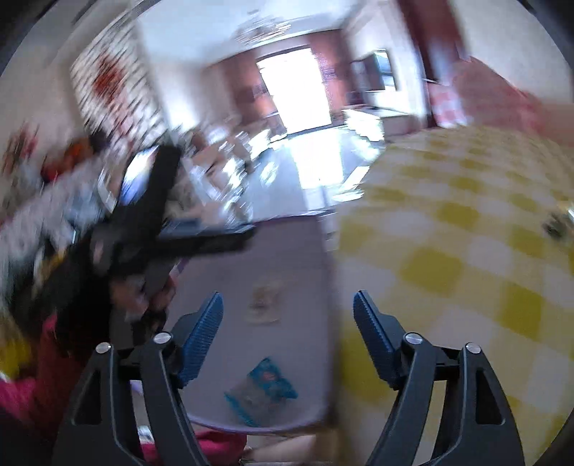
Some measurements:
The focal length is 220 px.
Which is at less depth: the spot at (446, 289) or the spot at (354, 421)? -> The spot at (354, 421)
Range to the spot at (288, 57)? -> About 3.70 meters
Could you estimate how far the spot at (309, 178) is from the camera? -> About 2.60 meters
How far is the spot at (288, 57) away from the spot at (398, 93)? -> About 2.80 meters
